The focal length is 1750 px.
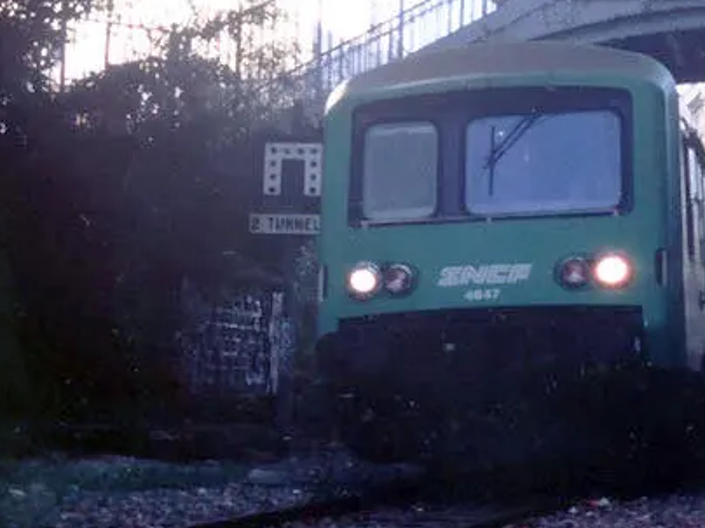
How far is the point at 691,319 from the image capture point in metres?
11.6

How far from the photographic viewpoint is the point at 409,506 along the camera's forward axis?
11.3m

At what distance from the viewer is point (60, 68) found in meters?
15.9

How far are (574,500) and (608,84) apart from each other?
9.09 ft

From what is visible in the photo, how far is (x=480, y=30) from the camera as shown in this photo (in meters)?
19.6

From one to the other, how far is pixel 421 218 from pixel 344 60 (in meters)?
8.40

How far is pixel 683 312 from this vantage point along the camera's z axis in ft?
36.8

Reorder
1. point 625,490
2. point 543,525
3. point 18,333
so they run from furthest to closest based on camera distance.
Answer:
point 18,333, point 625,490, point 543,525

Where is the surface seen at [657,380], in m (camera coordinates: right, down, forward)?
(1.93, 0.74, 11.03)

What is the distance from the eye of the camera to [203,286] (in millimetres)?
16662

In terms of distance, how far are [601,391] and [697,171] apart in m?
2.42

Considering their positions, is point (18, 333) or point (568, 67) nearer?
point (568, 67)

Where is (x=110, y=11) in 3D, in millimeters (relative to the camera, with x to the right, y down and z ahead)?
(-2212, -2321, 16155)

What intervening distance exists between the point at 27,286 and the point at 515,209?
5554 millimetres

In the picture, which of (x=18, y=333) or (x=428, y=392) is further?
(x=18, y=333)

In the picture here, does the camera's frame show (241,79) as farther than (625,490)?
Yes

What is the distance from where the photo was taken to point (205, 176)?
1630 cm

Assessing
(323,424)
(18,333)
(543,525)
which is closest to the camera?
(543,525)

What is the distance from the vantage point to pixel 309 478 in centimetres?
1353

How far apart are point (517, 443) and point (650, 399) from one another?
119cm

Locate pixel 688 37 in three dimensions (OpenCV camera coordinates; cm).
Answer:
(401, -271, 2065)

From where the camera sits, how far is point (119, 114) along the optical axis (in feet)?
51.8

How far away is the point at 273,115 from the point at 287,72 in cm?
148
